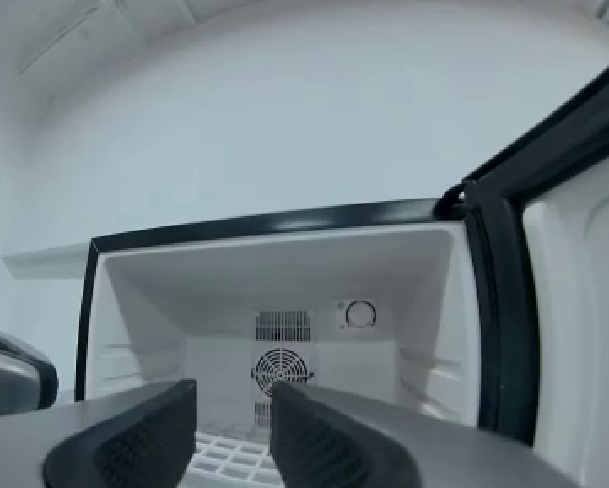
[request] delta depth the spot at (441, 85) vs the spot at (412, 397)? Tell me briefly.
[reply] 717 mm, approximately.
[request] How far does the camera sit from the spot at (296, 54)? Tell me briefly.
[reply] Maybe 1133 mm.
[request] For the log: distance between the spot at (412, 392) and the spot at (296, 54)? Tell me briefly.
[reply] Straight line: 1401 mm.
[request] Between the spot at (412, 392) and the spot at (191, 191), how much farther out is the latter? Answer in a sentence.
[reply] It's 680 mm farther away.
[request] So how far away from us is the spot at (31, 289) in this picture? Tell me briefly.
[reply] Looks like 962 mm.
[request] Find out if the spot at (427, 58) is farther than 520 mm from the camera
[reply] yes
